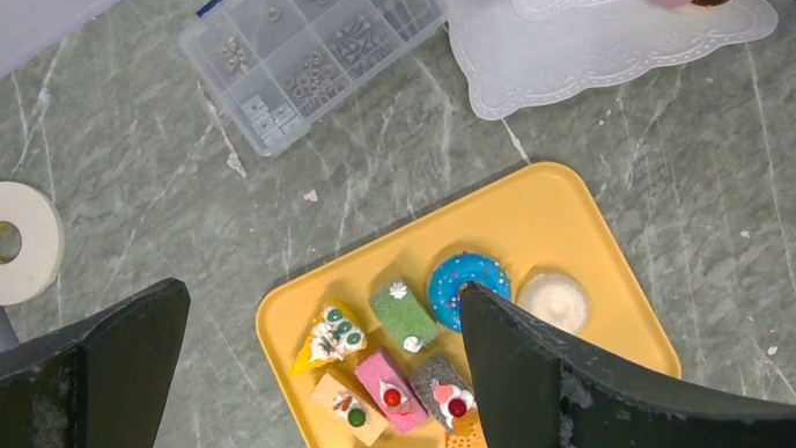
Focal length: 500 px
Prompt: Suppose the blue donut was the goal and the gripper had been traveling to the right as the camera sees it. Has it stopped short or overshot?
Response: stopped short

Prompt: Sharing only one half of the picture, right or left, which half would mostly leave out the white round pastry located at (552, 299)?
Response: left

